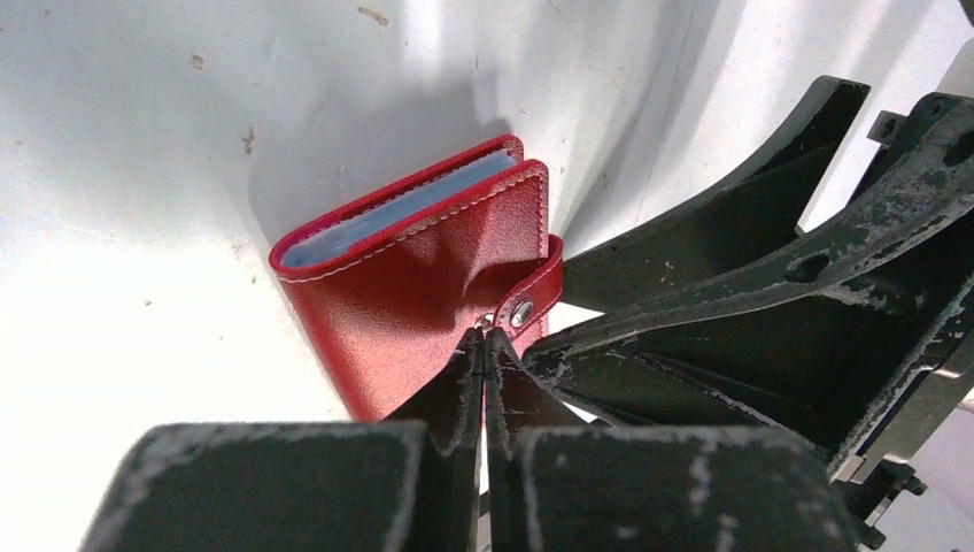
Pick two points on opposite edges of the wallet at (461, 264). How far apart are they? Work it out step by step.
Physical size ~ 7.7 cm
Opposite edges: (308, 337), (547, 224)
Size in pixels = sqrt((547 - 308)**2 + (337 - 224)**2) = 264 px
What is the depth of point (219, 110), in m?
0.097
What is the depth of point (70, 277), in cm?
9.6
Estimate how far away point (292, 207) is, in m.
0.117
